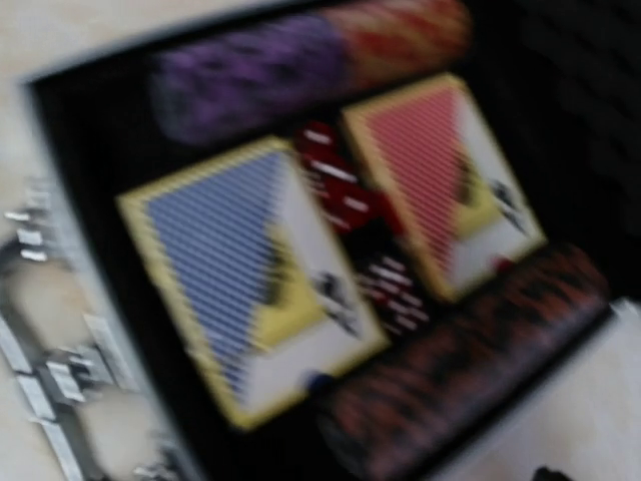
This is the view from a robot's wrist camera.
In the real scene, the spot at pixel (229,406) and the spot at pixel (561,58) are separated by 8.5 inches, point to point.
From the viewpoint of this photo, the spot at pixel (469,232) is 8.5 inches away.
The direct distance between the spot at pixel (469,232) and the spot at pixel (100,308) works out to 5.9 inches.
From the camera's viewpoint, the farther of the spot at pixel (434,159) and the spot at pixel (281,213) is the spot at pixel (434,159).
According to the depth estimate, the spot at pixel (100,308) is 6.2 inches from the camera.
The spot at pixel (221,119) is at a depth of 7.0 inches.
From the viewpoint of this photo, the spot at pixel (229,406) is 6.6 inches away.
